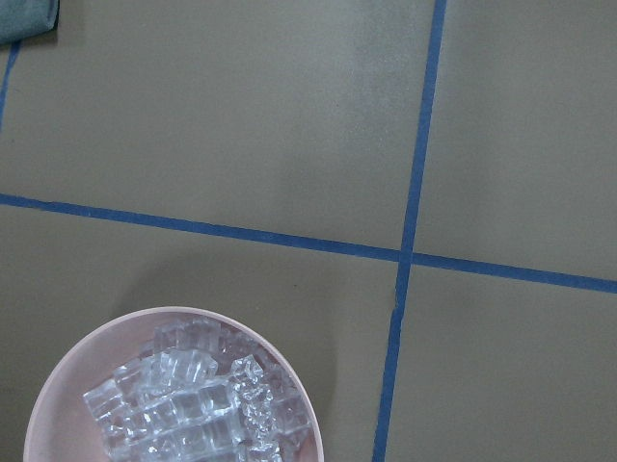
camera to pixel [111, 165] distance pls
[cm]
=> 41.8
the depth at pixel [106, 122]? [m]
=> 0.423
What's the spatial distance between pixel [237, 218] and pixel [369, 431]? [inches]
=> 8.4
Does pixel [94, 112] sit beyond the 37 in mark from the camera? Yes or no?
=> no
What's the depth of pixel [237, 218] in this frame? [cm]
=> 40.0
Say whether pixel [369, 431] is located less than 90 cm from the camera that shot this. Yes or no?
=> yes
